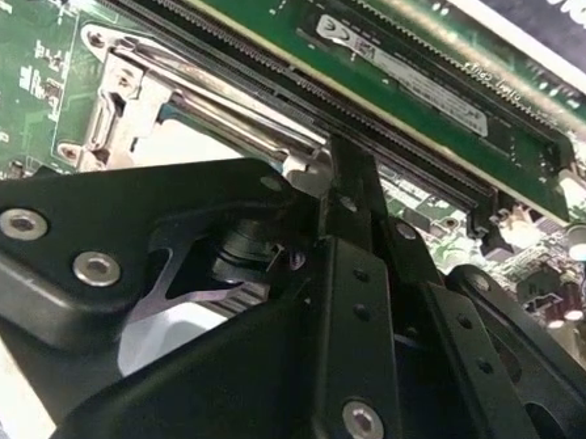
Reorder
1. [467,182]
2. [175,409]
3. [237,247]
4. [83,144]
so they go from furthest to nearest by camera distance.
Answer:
[83,144] > [467,182] > [237,247] > [175,409]

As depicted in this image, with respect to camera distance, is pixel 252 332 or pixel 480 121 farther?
pixel 480 121

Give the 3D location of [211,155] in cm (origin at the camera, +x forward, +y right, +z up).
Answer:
(16.9, -2.6, 2.1)

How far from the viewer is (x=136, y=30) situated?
0.496ft

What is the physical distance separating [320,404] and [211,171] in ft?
0.187

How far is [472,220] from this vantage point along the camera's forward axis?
0.160 m

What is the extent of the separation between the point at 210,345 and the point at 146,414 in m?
0.015

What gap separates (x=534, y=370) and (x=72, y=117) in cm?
16.4

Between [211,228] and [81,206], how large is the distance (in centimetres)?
2.7

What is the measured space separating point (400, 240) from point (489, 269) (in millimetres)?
84

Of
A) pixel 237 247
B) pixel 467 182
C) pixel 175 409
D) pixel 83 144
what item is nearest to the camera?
pixel 175 409

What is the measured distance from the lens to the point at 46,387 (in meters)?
0.067

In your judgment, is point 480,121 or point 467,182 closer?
point 480,121

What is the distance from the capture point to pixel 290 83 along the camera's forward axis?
149 mm

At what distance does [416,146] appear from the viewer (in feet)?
0.492

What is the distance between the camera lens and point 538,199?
120mm

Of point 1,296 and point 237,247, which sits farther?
point 237,247

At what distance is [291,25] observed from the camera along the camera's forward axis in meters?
0.112

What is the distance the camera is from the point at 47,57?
0.543 ft

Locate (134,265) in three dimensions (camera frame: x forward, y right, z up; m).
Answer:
(0.076, -0.023, -0.007)

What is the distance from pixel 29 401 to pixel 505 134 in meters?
0.116

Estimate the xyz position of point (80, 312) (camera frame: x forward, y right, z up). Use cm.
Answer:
(6.8, -2.7, -1.2)

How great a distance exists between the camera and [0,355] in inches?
2.74
